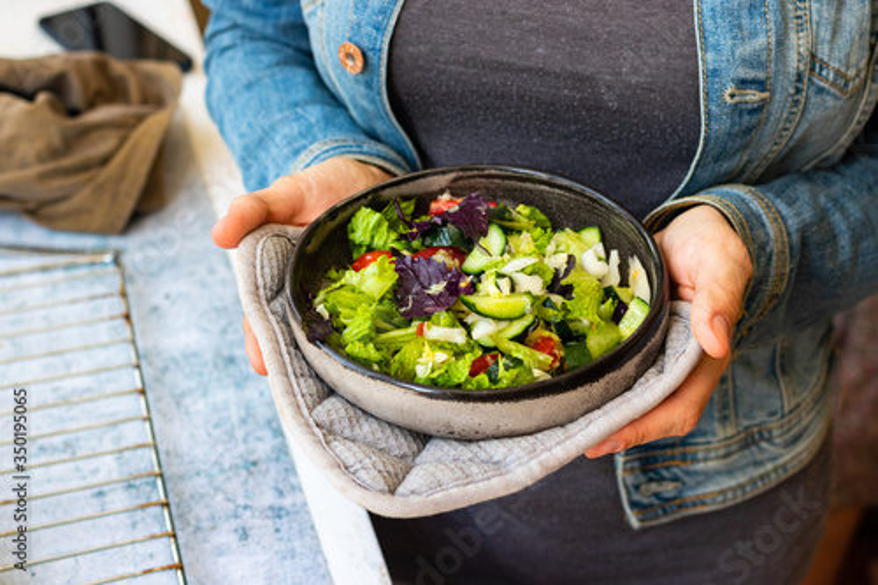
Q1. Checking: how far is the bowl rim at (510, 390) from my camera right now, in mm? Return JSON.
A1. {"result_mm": 632}

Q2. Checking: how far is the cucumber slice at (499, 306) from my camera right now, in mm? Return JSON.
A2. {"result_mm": 698}

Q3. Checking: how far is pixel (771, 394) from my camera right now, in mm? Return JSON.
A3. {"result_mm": 899}

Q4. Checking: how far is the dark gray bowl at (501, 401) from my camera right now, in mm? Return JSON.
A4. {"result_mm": 635}

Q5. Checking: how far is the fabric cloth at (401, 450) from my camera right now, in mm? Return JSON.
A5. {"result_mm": 675}

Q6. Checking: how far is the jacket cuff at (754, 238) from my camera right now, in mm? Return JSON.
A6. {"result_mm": 787}

